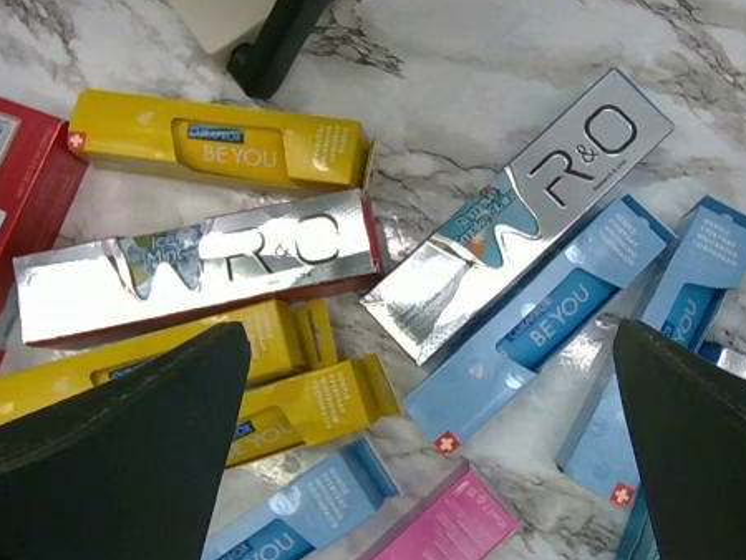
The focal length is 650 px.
How far are the fingers' ends from the pink box located at (461, 521)?
20.8 cm in a straight line.

How far are the fingers' ends from the light blue toothpaste box located at (708, 259)?
23.8 cm in a straight line.

How far are the fingers' ends from the red box located at (5, 196)?
30.6 cm in a straight line.

